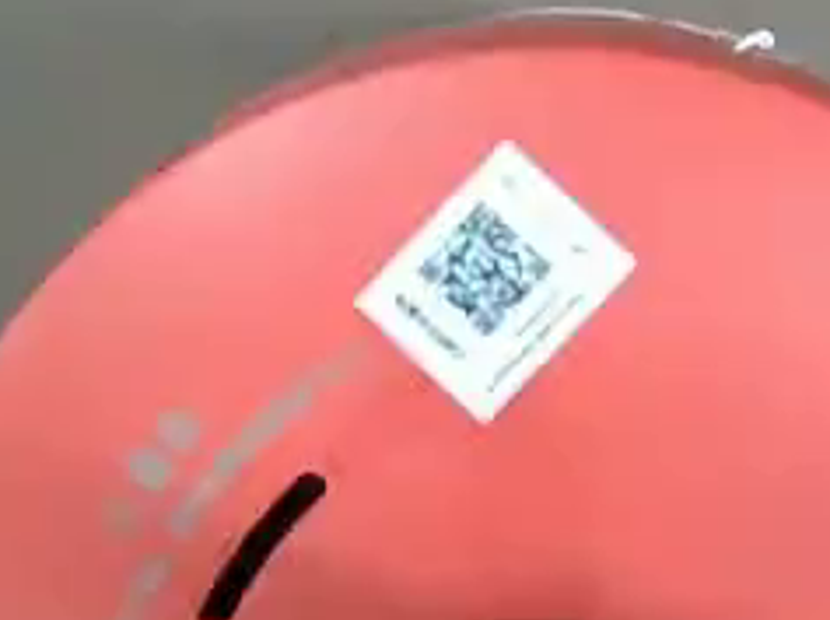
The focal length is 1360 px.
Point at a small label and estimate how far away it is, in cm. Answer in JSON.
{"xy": [509, 267], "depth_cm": 15.2}
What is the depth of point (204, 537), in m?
0.156
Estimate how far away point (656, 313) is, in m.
0.151
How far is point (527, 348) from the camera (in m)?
0.153
